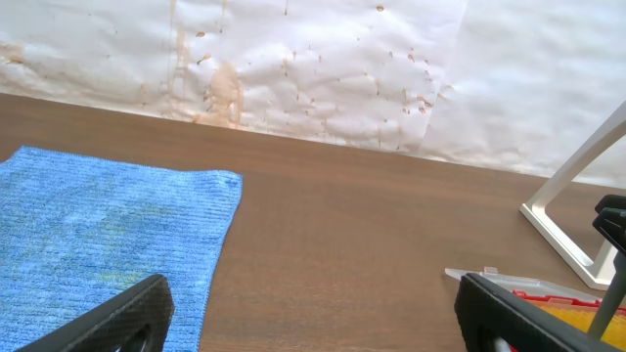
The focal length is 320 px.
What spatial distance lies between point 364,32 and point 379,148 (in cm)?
21.8

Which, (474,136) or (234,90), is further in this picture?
(474,136)

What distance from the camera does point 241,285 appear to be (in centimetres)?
30.2

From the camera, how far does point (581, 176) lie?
681 millimetres

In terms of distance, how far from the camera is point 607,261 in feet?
1.237

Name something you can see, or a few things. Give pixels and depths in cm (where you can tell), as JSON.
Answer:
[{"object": "white wall", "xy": [323, 67], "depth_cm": 56.7}, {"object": "cloth", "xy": [98, 243], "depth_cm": 31.1}, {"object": "tip box", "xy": [548, 292]}]

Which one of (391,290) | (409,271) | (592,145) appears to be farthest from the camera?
(592,145)

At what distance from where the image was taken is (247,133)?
1.969 feet

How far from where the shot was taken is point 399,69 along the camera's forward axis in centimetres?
57.1

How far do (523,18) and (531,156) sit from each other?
278 millimetres

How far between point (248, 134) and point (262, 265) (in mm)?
329

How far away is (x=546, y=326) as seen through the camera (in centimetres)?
6.1

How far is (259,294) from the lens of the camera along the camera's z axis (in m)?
0.295

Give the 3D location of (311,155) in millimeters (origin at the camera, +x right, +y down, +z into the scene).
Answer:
(10, -38, 567)

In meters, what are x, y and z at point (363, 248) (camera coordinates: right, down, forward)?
(0.068, 0.085, 0.376)

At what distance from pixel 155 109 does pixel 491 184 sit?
2.131ft

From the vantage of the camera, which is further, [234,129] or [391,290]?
[234,129]

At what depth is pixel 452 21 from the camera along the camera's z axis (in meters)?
0.538
